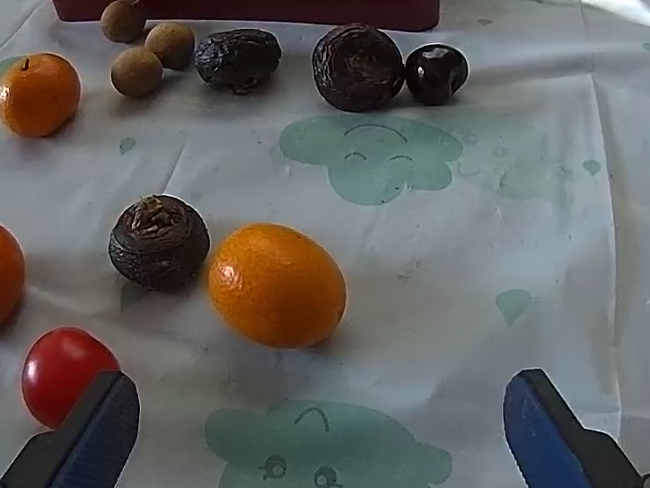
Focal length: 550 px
For a two-finger grasp, how wide is the orange at x=273, y=285? Answer: The orange at x=273, y=285 has a width of 4.0 cm.
What's the as-the-crow-flies distance from the red tomato at x=58, y=366 to the orange at x=273, y=285? Answer: Measured point to point, the red tomato at x=58, y=366 and the orange at x=273, y=285 are 6.6 cm apart.
